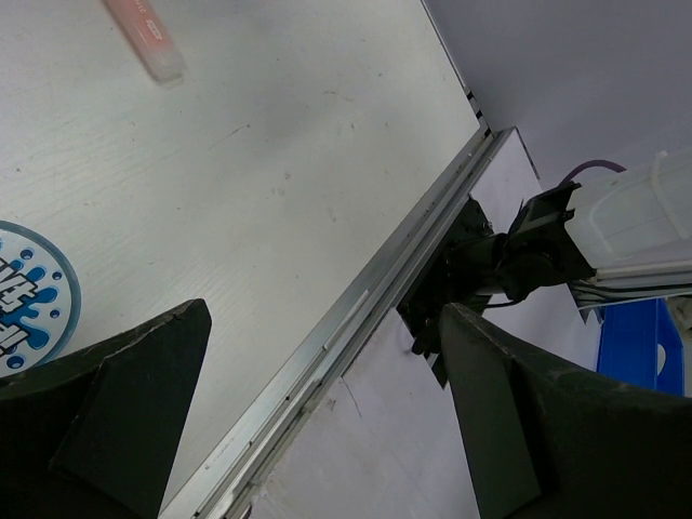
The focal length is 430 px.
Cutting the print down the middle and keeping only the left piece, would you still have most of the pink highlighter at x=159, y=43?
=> yes
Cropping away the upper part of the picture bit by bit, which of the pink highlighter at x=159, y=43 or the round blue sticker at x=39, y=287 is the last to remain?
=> the round blue sticker
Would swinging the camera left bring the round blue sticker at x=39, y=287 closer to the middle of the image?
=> yes
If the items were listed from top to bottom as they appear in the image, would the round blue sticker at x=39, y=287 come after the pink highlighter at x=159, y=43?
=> yes
